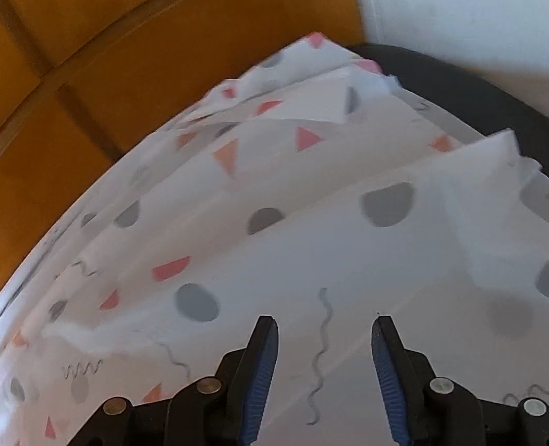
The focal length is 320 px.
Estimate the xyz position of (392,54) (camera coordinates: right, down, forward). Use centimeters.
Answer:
(14.0, -21.5, 34.3)

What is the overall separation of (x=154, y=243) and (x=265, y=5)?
295mm

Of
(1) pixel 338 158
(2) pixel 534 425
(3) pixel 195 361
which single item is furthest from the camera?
(1) pixel 338 158

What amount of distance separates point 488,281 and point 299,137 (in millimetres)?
190

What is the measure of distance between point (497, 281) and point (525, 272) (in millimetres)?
18

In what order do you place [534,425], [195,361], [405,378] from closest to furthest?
1. [534,425]
2. [405,378]
3. [195,361]

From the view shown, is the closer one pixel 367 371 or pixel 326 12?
pixel 367 371

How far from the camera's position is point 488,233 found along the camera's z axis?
14.4cm

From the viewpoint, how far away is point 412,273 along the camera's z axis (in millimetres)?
173

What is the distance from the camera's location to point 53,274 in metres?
0.315

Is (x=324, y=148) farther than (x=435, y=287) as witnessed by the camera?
Yes

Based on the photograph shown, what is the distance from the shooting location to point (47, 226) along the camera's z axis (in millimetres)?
343

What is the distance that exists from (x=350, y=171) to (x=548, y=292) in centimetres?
17.1

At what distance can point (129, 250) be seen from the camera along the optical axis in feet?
0.879

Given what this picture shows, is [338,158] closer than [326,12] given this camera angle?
Yes

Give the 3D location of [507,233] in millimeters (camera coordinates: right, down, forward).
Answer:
(128, 4, 143)

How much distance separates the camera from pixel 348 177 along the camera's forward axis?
0.246 meters

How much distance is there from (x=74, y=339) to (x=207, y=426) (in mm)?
269

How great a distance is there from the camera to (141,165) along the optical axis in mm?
350

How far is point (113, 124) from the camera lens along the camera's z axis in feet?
1.071

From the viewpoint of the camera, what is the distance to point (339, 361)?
0.170 meters

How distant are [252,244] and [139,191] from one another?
0.200 meters

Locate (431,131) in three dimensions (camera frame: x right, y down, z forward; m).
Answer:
(0.134, -0.082, 0.247)
